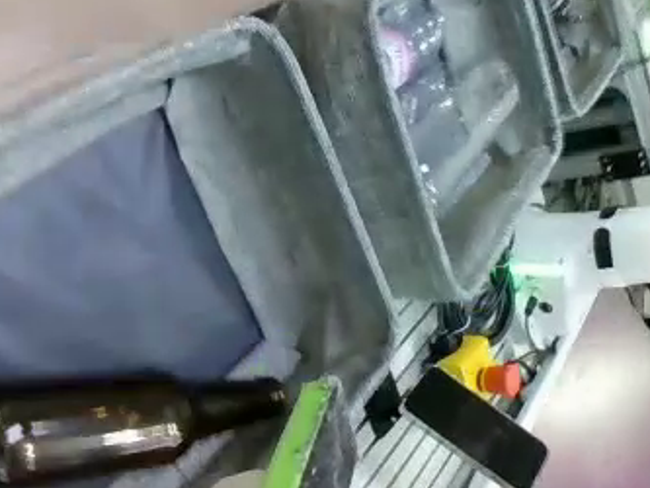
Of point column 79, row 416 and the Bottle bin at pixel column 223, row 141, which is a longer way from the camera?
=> That would be the Bottle bin at pixel column 223, row 141.
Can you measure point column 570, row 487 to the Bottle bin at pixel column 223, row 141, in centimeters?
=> ~76.8cm
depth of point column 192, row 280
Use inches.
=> It's roughly 16.5in from the lens.
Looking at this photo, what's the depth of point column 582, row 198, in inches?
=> Estimated at 81.1in.
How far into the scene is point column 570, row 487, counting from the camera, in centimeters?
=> Looks like 92.9cm.
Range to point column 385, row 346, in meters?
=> Approximately 0.430m.
